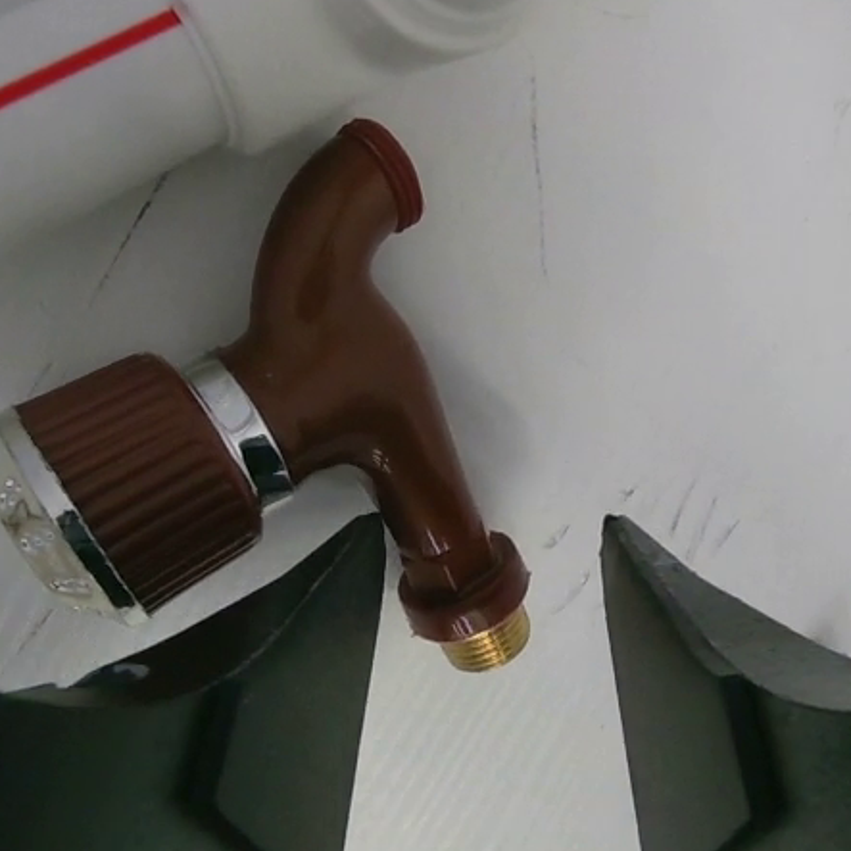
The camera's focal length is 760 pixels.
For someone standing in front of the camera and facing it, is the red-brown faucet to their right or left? right
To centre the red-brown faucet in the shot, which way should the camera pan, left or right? left
